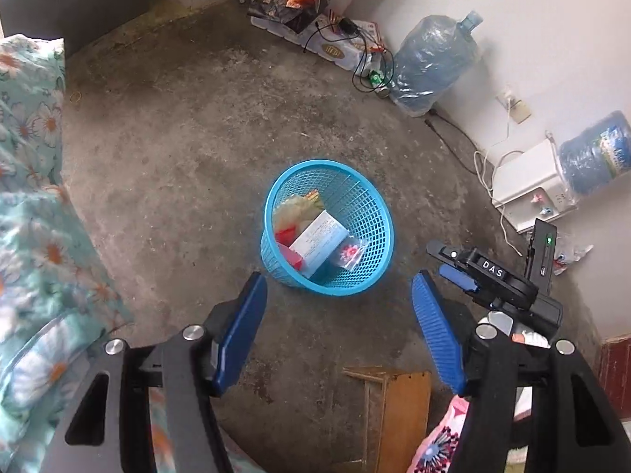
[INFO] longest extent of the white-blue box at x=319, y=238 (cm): 11
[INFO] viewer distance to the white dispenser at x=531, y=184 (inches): 40
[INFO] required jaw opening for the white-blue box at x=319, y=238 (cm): 7
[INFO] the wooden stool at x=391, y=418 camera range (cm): 44
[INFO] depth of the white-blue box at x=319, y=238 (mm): 583
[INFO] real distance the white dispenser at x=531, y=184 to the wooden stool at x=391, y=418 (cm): 105
